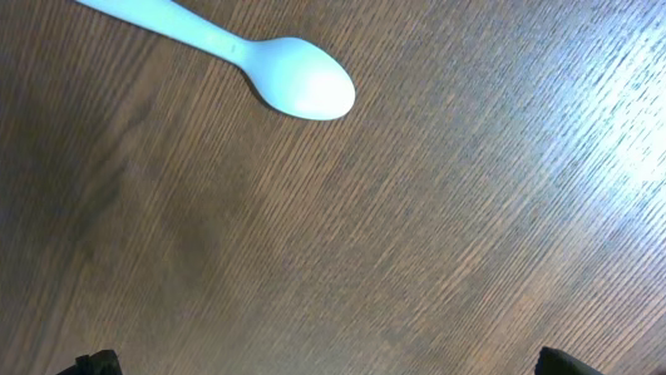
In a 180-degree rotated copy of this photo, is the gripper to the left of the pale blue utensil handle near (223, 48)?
yes
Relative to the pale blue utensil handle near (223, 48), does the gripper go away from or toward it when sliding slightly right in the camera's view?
away from
